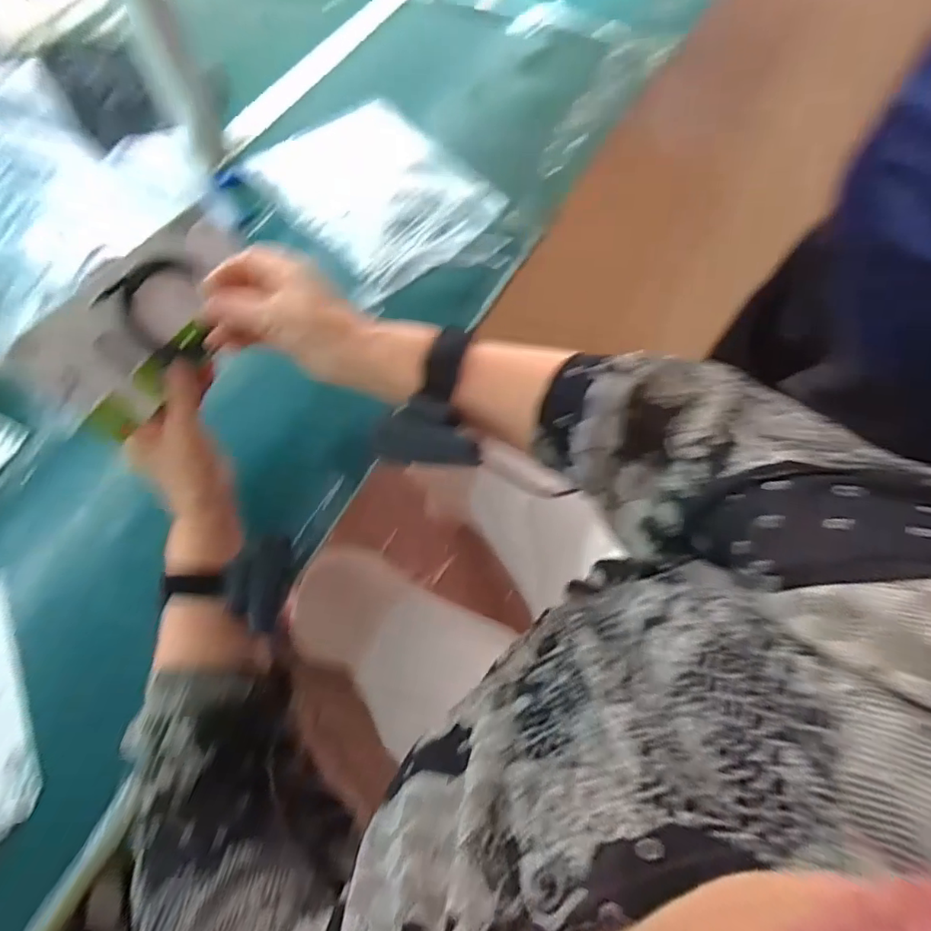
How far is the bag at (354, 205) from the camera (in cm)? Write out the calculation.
Opposite edges: (247, 239), (444, 147)
True span ≈ 26.2 cm
Span in pixels = √((444 - 247)² + (239 - 147)²) = 217 px
Focal length ≈ 560 px
Distance from the camera = focal length × true span / span in pixels = 560 × 26.2 / 217 = 67.6 cm
